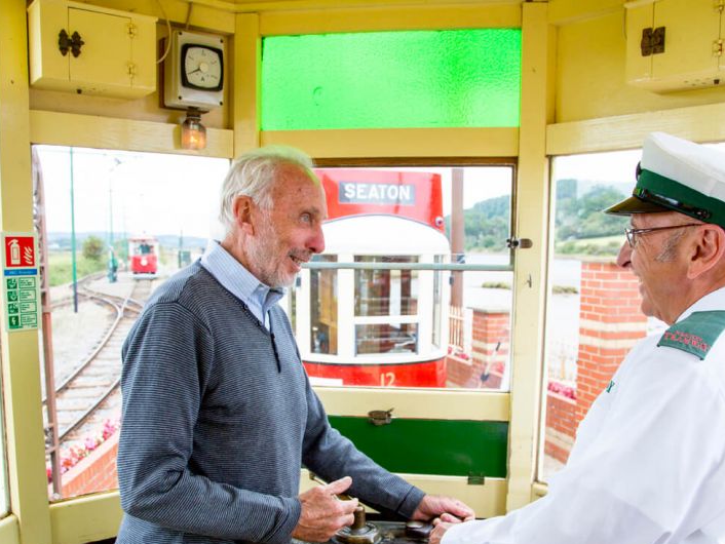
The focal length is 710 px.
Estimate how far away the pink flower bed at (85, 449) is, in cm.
291.6
